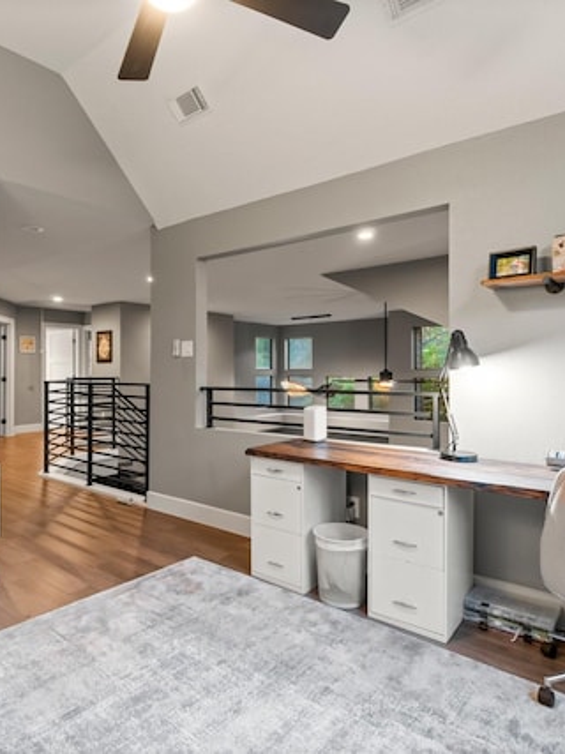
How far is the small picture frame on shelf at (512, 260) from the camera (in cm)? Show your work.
Opposite edges: (488, 266), (536, 259)
Real span: about 23.5 cm
Span in pixels = sqrt((536 - 488)^2 + (266 - 259)^2) = 49 px
Focal length: about 510 px
Distance = focal length * real span / span in pixels = 510 * 23.5 / 49 = 244.6 cm
